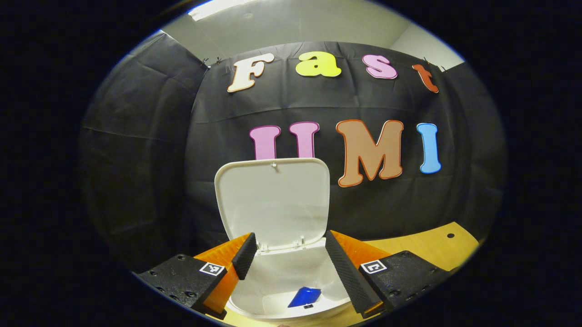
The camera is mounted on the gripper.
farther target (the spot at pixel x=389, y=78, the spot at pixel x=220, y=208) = The spot at pixel x=389, y=78
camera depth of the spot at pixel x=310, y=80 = 575 millimeters
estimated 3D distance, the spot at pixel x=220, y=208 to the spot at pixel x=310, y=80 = 688 millimeters
